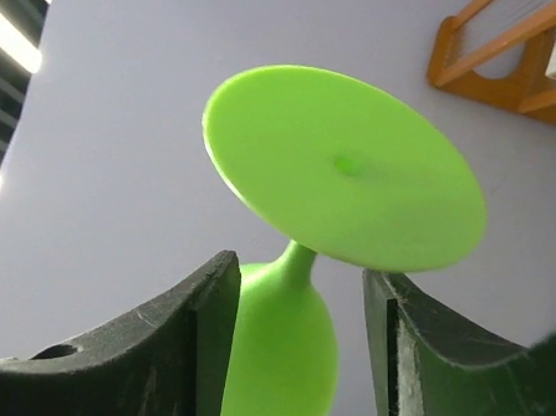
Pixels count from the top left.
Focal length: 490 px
**Question:** How far back from the lens is point (520, 283)? (in mm) Number only.
**Answer:** 722

**Question:** Let me know how far beyond point (529, 208) point (35, 46) sits along the viewing direction. (in mm) Number only.
**Answer:** 2256

**Question:** Compared to point (416, 314), how much farther from the lens is point (500, 11)? (in mm) Number only.
**Answer:** 435

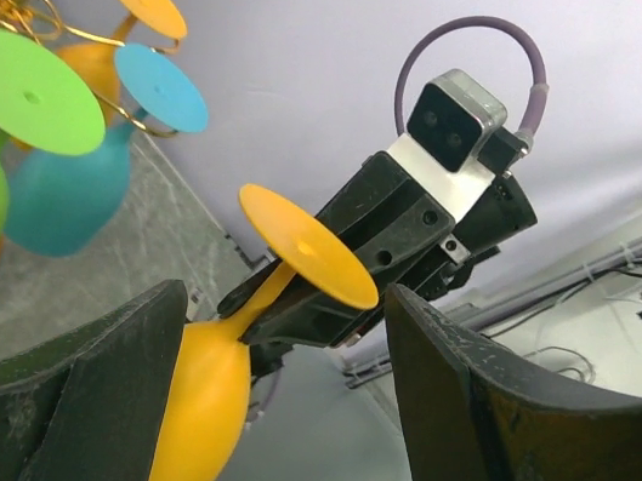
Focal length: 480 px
**Question:** How far back from the lens is point (206, 424)? (in mm) Number only.
**Answer:** 203

**Question:** Compared to point (34, 104), how much farther from the lens is point (476, 270)? (in mm) Number only.
**Answer:** 659

